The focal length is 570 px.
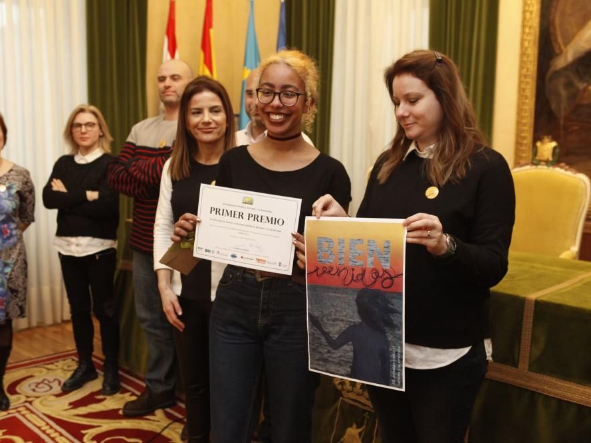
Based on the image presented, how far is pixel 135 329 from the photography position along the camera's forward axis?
3.59 meters

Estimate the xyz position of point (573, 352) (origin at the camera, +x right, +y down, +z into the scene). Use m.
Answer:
(0.84, 0.40, 1.75)

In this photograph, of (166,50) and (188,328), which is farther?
(166,50)

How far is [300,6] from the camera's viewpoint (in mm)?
4999

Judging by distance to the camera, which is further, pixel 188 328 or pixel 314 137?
pixel 314 137

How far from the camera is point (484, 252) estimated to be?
1326 mm

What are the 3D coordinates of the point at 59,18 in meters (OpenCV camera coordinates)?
(-1.98, -1.70, 4.74)

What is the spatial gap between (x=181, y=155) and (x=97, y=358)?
240cm

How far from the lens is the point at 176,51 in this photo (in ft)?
16.8

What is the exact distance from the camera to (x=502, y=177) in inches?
53.9

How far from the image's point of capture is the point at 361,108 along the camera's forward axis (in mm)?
4750

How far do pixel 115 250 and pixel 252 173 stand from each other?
2.06 m

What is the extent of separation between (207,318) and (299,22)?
141 inches

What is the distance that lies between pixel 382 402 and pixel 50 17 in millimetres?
4448

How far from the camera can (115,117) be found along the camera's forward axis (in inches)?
201

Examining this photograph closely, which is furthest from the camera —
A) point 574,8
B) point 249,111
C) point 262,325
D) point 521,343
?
point 574,8

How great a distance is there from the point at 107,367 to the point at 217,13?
387 centimetres

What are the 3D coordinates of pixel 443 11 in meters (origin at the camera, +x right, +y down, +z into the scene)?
(1.04, -1.49, 4.08)

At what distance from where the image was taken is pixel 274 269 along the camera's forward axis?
150 cm

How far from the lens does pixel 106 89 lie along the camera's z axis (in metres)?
5.04

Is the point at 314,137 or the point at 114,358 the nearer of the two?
the point at 114,358

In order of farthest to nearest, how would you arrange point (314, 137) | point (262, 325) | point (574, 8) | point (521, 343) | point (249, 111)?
point (314, 137) > point (574, 8) > point (249, 111) > point (521, 343) > point (262, 325)

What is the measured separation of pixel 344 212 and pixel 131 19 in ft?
13.8
